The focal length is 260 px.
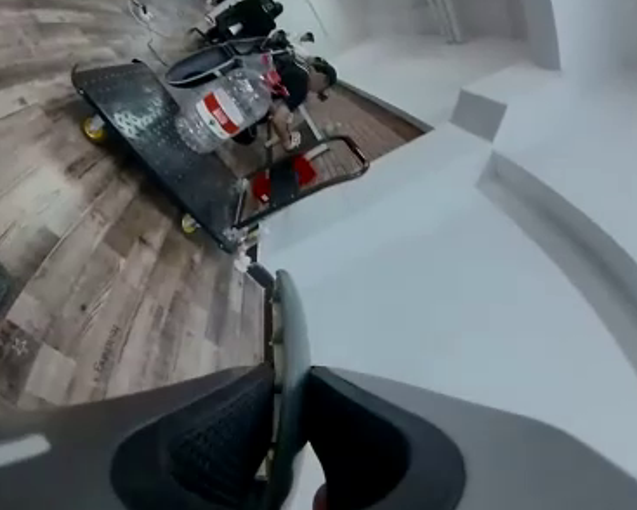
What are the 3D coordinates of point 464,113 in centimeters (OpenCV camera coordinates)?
(440.3, -409.5, 678.5)

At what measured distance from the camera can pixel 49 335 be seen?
1.907 meters

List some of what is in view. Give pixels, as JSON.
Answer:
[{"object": "cart", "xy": [148, 136]}]

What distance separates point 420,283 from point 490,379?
2.406 metres

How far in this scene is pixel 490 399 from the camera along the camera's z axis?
12.569ft

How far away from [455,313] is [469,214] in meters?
2.634

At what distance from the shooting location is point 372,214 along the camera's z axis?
6.938 metres

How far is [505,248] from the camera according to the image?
521.9 centimetres

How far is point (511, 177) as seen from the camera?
18.821 ft

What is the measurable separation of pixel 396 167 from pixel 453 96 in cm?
580.0

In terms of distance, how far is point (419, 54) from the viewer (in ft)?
46.158

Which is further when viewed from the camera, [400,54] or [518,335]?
[400,54]

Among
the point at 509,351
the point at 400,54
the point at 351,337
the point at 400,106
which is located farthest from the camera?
the point at 400,54

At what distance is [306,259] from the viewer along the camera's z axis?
728.3 cm

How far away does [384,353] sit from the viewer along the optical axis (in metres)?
5.215

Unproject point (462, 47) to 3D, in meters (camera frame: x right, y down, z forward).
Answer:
(8.824, -11.957, 12.136)

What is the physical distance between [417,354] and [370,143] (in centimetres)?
921.3

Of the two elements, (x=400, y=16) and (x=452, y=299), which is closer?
(x=452, y=299)
